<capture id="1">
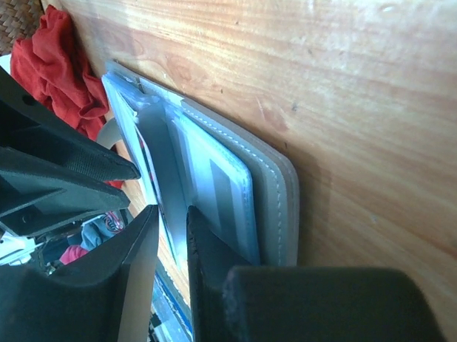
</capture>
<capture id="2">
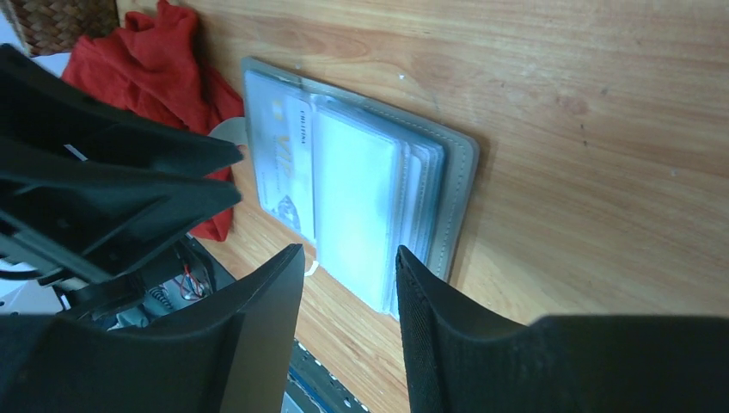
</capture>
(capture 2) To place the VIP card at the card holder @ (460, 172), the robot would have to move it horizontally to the right in the image.
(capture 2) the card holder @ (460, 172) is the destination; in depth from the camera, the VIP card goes closer
